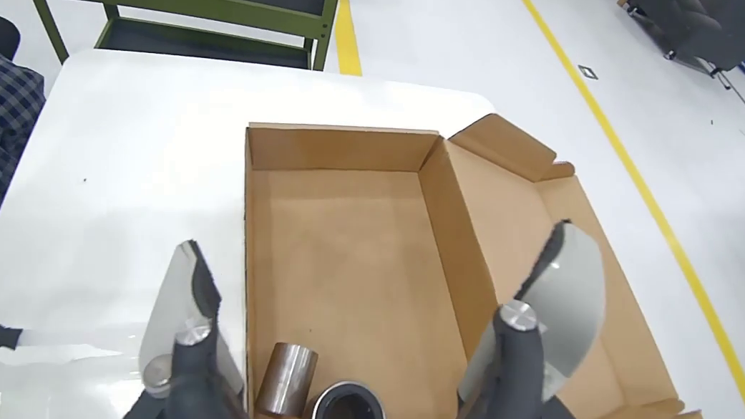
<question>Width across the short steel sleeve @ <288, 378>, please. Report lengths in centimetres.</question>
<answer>About 3.5 centimetres.</answer>
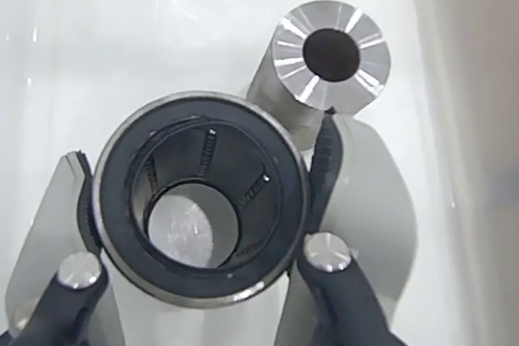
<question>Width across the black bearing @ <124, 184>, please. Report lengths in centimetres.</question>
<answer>About 4.9 centimetres.</answer>
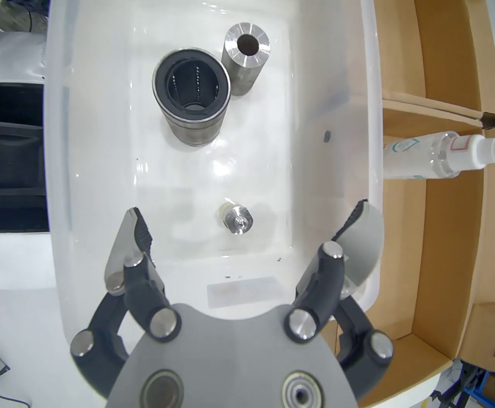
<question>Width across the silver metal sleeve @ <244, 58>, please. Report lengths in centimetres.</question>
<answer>About 3.6 centimetres.</answer>
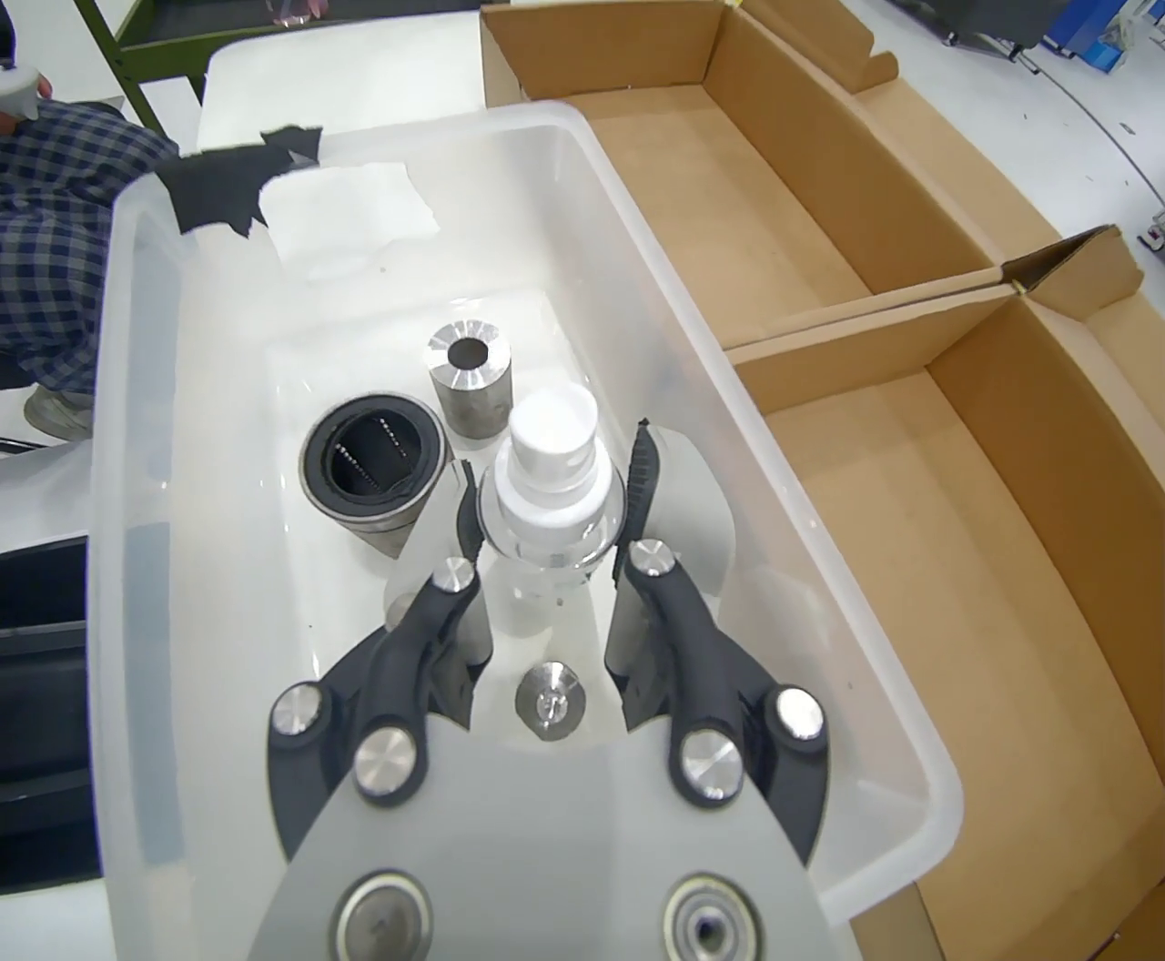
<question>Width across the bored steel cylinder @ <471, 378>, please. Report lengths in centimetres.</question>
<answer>About 3.3 centimetres.</answer>
